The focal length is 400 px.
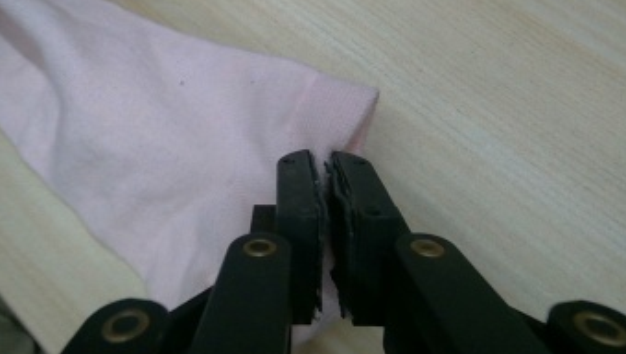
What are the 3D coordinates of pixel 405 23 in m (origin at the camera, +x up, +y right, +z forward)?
(0.055, 0.033, 0.144)

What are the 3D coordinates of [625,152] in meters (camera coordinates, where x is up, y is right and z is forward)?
(0.008, 0.099, 0.133)

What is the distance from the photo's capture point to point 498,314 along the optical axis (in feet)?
0.192

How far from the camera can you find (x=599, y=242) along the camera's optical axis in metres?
0.127

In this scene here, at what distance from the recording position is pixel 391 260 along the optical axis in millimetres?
75

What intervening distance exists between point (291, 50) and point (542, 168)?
0.092 metres

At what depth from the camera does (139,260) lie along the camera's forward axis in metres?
0.112

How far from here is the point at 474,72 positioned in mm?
139

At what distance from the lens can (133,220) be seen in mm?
113

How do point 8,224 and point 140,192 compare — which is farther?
point 8,224

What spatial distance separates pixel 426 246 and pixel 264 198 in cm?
4.7

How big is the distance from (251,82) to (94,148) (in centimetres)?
5.0

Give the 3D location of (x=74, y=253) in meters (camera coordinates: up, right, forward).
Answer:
(-0.026, -0.080, 0.130)

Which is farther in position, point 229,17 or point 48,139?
point 229,17

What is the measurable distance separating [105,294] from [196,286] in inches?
1.77

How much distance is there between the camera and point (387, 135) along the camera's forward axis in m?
0.135

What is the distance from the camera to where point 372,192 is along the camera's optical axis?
0.280 feet

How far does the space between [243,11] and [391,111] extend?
66mm

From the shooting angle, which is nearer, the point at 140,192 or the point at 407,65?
the point at 140,192

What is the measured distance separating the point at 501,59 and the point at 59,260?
6.50 inches

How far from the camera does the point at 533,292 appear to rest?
0.410 feet
